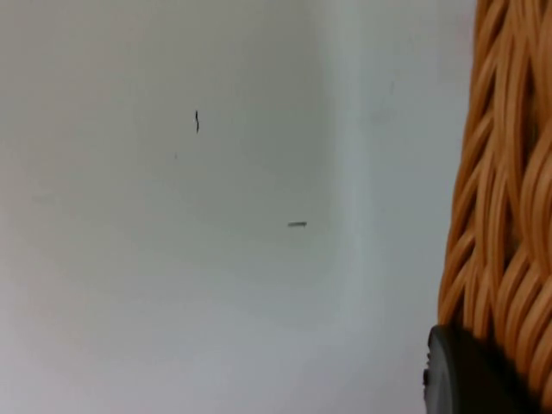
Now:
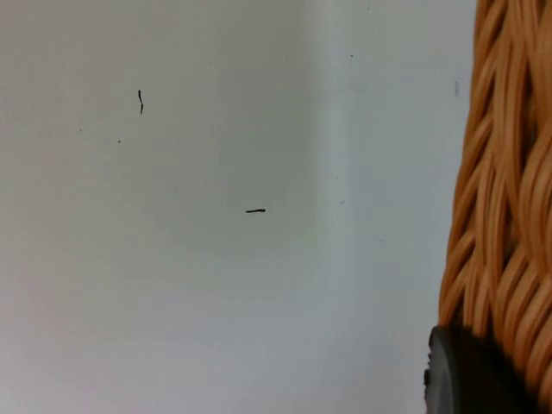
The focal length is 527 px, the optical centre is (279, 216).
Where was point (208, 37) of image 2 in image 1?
[259, 64]
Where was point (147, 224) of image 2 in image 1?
[198, 232]
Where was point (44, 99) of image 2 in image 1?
[113, 117]
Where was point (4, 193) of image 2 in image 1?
[75, 200]
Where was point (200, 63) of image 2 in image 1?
[251, 87]
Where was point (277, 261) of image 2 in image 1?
[315, 272]
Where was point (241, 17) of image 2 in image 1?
[289, 46]
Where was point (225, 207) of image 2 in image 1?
[268, 219]
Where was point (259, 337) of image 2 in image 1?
[296, 344]
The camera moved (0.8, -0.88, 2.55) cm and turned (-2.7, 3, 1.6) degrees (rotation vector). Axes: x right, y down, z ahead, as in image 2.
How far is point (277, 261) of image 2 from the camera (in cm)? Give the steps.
In image 1: (315, 272)
Lens distortion: small
With the camera's turn undone = (315, 272) rotated by (2.7, -3, -1.6) degrees = (288, 246)
Disparity in y = 246 - 261 = -15 px
Pixels from centre = 246 - 216 = 30 px
Depth = (focal length × move down - pixels from centre × move ahead) / disparity = (527 × (-0.88) - 30 × 2.55) / (-15) = (-463.76 - 76.5) / (-15) = -540.26 / (-15) = 36.0 cm
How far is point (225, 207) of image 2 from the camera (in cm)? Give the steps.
In image 1: (268, 219)
Lens distortion: small
With the camera's turn undone = (268, 219) rotated by (2.7, -3, -1.6) degrees = (240, 195)
Disparity in x = 240 - 225 = 15 px
Pixels from centre = 240 - 279 = -39 px
Depth = (focal length × move right - pixels from centre × move ahead) / disparity = (527 × 0.8 - (-39) × 2.55) / 15 = (421.6 - (-99.45)) / 15 = 521.05 / 15 = 34.7 cm
